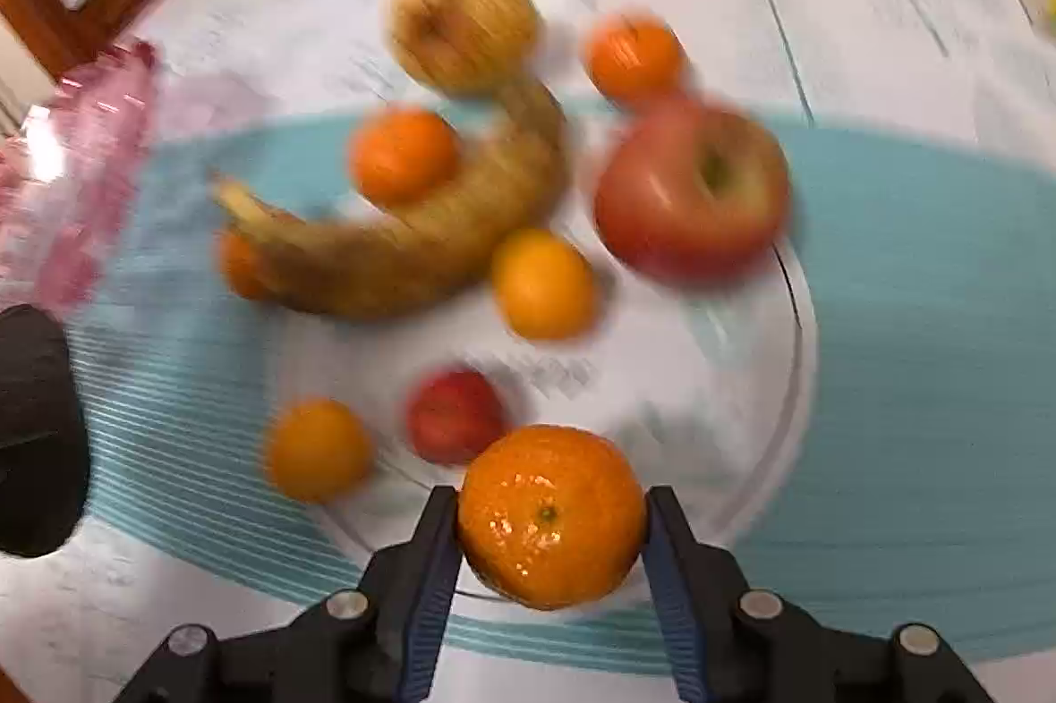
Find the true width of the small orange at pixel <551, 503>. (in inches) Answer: approx. 1.5 in
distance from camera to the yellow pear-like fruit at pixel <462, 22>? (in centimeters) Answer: approx. 19.4 cm
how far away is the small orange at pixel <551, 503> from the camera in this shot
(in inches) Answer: approx. 4.0 in
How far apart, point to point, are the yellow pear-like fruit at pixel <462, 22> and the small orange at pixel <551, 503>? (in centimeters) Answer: approx. 19.4 cm
